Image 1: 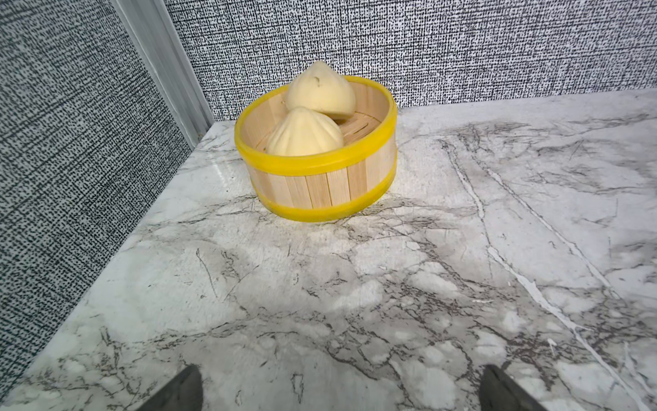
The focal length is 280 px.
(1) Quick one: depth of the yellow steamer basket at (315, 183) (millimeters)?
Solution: 225
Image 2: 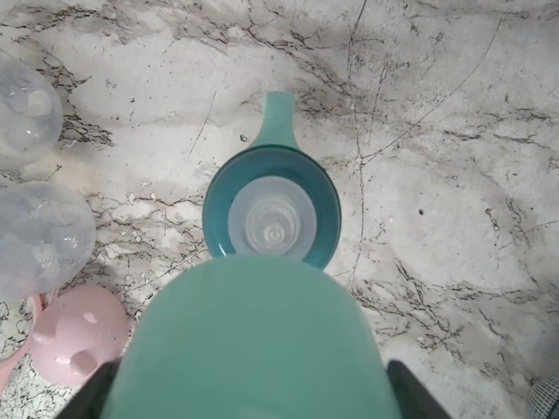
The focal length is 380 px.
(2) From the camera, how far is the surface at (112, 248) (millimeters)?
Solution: 316
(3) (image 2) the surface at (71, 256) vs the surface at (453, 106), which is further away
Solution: surface at (453, 106)
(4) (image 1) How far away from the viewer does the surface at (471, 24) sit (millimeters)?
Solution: 367
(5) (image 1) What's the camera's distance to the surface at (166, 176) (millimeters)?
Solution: 415
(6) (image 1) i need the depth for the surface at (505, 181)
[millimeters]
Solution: 251
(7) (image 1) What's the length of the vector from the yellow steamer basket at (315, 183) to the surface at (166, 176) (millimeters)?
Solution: 298
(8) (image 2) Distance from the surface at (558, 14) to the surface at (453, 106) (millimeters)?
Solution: 112
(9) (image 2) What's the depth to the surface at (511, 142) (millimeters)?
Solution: 325
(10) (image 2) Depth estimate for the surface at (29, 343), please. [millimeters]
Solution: 300
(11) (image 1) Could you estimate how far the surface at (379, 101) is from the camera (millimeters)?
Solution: 282
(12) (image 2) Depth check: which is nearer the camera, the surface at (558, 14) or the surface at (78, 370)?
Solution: surface at (78, 370)
